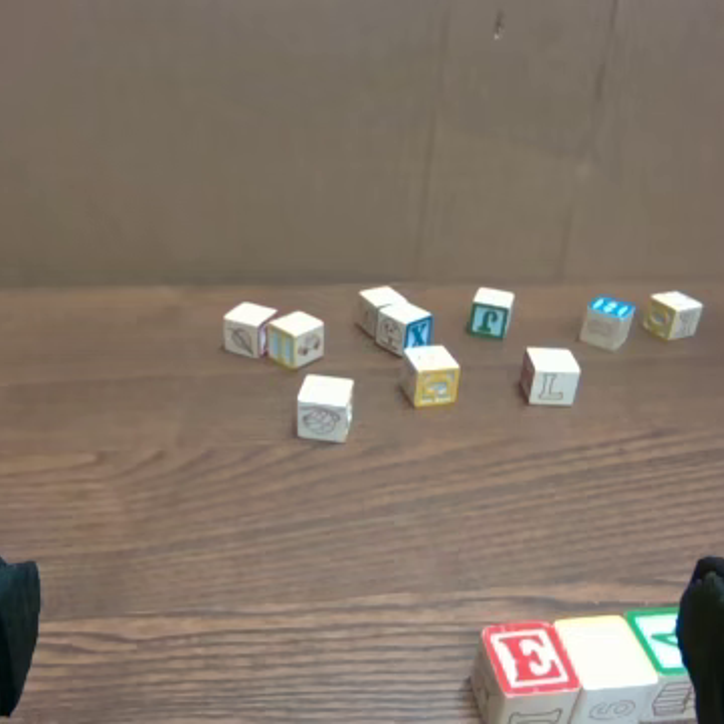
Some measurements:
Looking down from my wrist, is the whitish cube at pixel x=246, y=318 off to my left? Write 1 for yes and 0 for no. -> 1
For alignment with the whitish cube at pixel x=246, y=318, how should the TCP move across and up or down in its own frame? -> 63 mm left, 110 mm down
